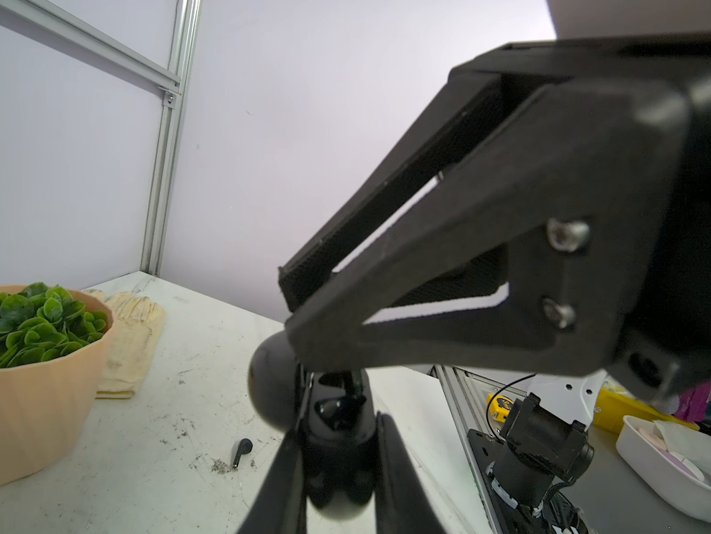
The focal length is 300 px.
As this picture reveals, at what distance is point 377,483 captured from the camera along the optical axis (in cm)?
7.1

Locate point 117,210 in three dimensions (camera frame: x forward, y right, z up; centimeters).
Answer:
(58.8, -47.8, 10.6)

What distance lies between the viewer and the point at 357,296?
0.068 meters

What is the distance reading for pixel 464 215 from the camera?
0.057 metres

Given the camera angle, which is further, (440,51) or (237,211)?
(237,211)

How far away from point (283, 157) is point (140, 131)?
282 millimetres

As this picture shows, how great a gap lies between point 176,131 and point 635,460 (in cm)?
110.1

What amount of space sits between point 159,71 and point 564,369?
73.3 centimetres

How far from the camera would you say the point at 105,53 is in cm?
44.2

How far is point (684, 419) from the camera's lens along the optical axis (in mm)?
664

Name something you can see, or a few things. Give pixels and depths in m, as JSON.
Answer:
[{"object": "open black charging case", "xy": [342, 463], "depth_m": 0.074}]

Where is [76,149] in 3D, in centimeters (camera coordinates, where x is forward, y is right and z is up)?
(46.7, -45.1, 17.7)

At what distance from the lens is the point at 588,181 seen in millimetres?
52

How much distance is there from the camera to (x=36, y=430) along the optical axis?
24.1cm

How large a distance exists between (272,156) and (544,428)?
64.0 cm

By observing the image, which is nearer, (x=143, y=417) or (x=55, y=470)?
(x=55, y=470)

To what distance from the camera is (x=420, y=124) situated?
0.088 meters
